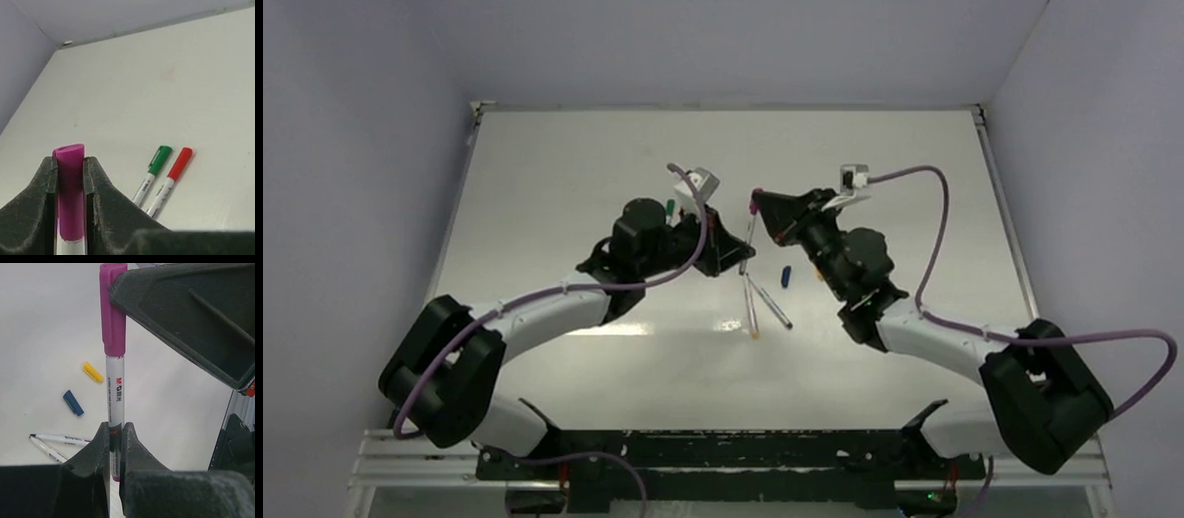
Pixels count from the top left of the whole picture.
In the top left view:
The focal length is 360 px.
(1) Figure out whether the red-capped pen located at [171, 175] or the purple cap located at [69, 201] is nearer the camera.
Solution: Closer: the purple cap
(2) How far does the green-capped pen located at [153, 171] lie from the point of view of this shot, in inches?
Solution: About 17.4 inches.
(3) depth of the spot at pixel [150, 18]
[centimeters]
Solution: Its depth is about 69.1 centimeters.
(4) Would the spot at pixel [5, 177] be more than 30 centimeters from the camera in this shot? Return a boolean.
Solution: true
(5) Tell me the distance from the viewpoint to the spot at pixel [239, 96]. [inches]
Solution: Around 17.8 inches.
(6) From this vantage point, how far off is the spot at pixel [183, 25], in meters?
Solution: 0.614 meters or so.
